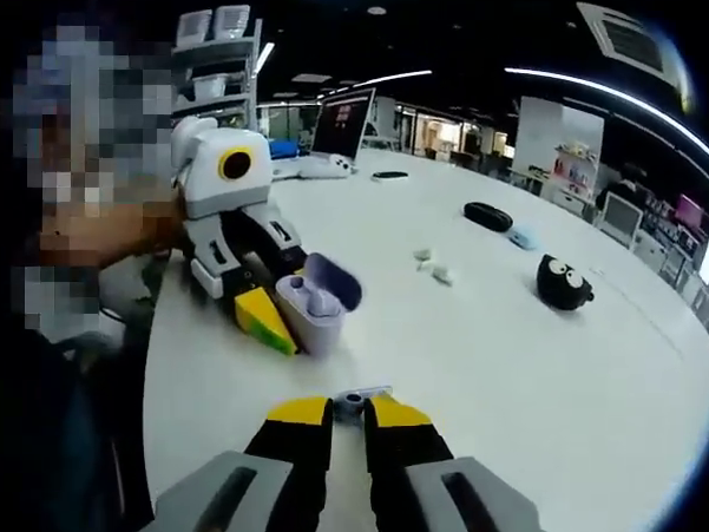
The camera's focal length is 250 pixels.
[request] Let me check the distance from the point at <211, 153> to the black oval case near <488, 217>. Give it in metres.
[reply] 0.388 m
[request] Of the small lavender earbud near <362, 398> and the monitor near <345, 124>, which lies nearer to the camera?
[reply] the small lavender earbud
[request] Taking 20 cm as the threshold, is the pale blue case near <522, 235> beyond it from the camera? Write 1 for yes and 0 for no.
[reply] 1
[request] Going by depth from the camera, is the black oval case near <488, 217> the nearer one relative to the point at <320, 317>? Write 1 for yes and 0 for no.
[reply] 0
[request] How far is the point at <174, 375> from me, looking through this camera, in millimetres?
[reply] 119 mm
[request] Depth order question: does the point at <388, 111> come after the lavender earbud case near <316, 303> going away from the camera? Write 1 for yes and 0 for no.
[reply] 1
